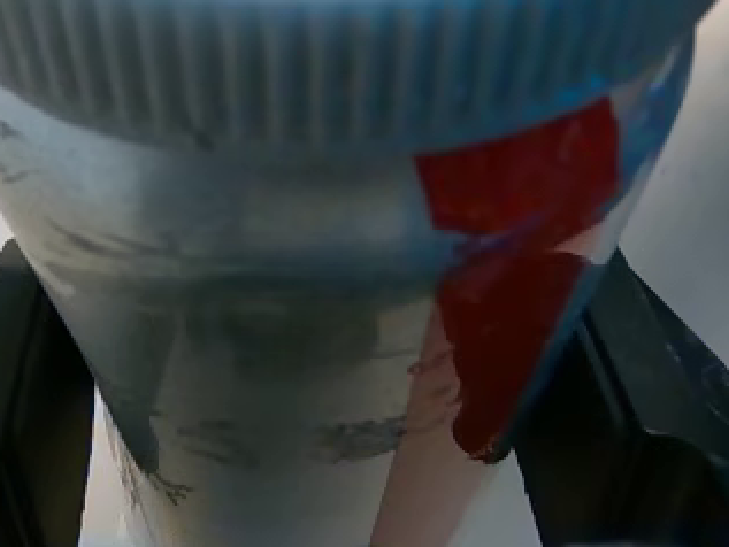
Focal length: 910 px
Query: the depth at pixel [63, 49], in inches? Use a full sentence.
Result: Pixel [63, 49] sits 1.9 inches from the camera.
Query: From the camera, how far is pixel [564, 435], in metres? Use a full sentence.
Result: Pixel [564, 435] appears at a camera distance of 0.095 metres.
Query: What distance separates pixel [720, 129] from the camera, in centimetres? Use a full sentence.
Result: The distance between the lens and pixel [720, 129] is 28.4 centimetres.
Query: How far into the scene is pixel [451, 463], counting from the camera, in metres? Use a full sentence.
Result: The depth of pixel [451, 463] is 0.095 metres.
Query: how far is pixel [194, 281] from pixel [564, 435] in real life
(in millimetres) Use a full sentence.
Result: The actual distance between pixel [564, 435] and pixel [194, 281] is close to 47 millimetres.
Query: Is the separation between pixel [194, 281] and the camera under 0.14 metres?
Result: Yes.
